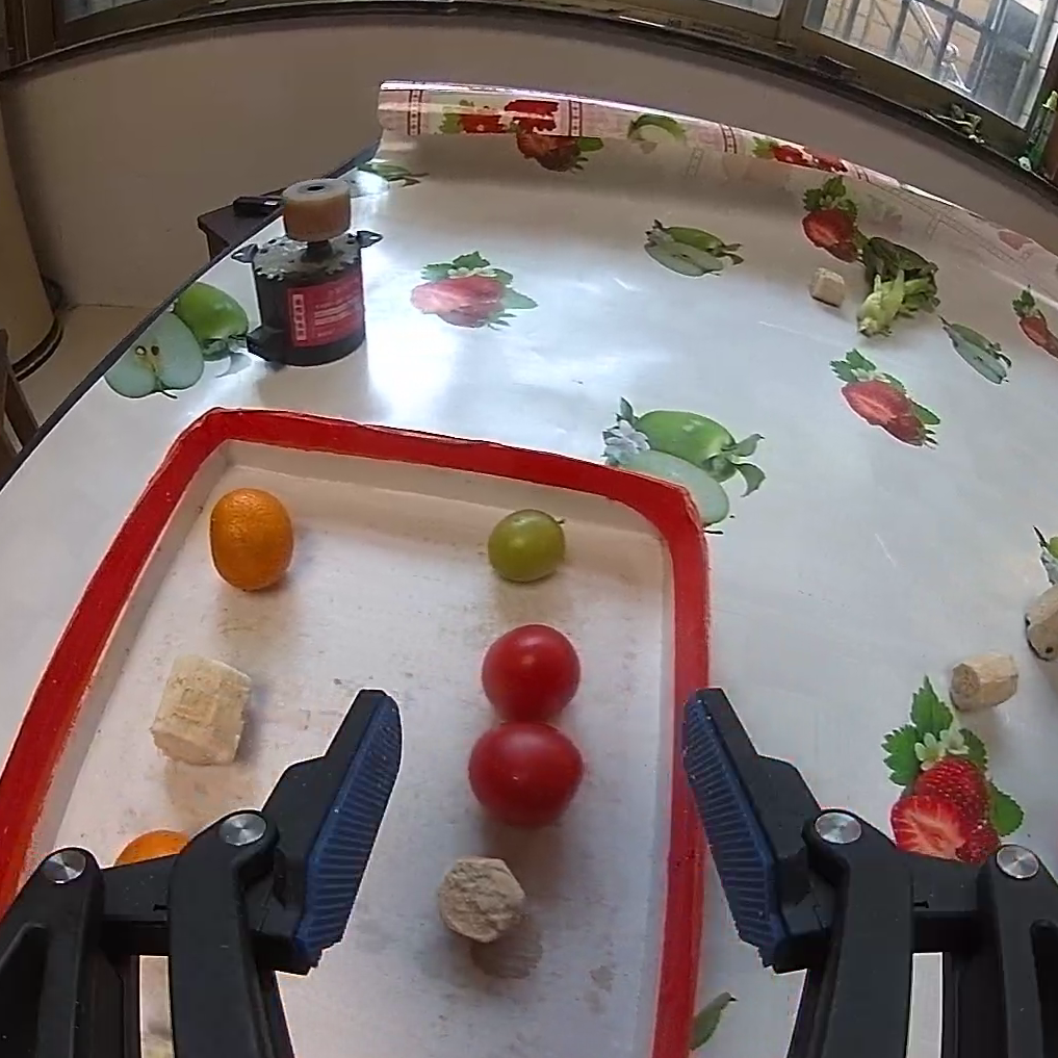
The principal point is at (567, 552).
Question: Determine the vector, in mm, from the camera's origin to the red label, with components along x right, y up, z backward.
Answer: [-105, 111, -291]

